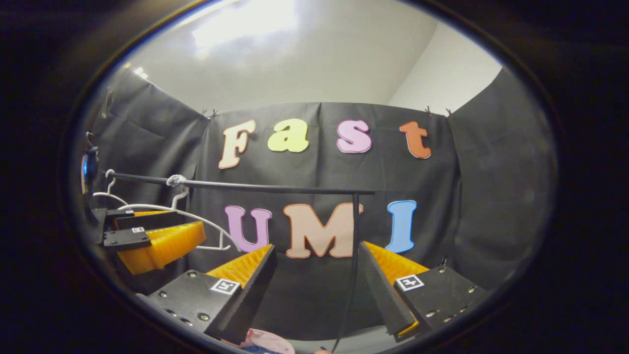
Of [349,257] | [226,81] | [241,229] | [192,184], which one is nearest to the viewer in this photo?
[192,184]

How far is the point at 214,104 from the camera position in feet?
4.799

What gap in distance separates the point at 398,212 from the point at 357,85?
2.008 m

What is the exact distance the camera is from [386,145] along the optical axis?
31.20 inches

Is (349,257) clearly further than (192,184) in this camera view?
Yes

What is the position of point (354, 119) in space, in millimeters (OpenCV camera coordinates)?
(241, -439, 891)

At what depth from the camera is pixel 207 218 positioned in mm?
742

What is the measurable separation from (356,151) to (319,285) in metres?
0.804

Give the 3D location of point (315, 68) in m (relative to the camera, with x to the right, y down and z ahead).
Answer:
(-0.015, -1.601, 1.467)

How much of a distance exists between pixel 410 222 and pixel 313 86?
2.063 metres

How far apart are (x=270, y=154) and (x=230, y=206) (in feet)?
1.330

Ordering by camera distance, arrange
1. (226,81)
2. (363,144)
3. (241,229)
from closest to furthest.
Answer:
(241,229), (363,144), (226,81)

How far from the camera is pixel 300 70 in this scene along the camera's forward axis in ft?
4.833

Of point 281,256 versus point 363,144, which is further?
point 363,144

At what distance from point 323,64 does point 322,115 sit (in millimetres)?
1268

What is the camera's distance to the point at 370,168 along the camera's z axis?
754mm

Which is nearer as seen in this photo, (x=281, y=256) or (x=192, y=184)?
(x=192, y=184)

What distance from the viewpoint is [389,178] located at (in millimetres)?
720

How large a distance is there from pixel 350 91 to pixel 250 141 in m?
1.723

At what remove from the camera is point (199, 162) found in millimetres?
876

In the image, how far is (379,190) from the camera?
70.6cm

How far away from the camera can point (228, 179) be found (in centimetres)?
81.3

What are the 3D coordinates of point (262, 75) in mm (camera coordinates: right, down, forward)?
(-691, -1521, 1450)
